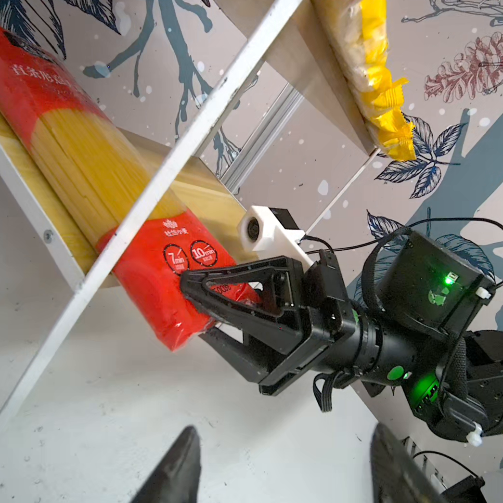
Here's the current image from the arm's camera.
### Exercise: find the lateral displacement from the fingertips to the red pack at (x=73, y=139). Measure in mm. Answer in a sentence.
The side offset from the fingertips to the red pack at (x=73, y=139) works out to 141 millimeters to the left.

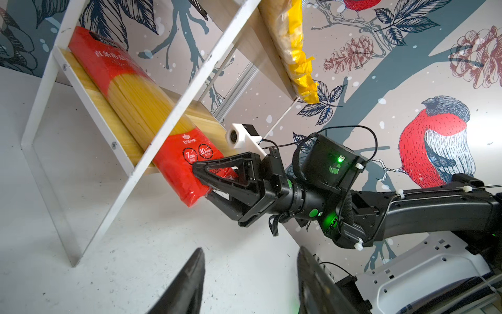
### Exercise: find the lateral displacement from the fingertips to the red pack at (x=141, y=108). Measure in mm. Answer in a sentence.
The side offset from the fingertips to the red pack at (x=141, y=108) works out to 126 millimeters to the left.

